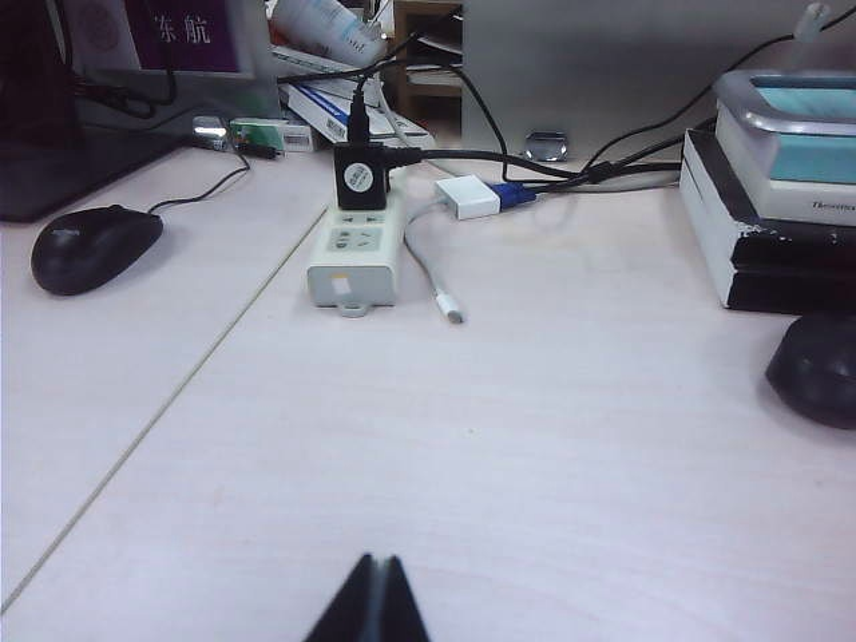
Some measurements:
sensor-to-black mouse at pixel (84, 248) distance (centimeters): 25.1
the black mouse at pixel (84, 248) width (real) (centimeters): 3.1
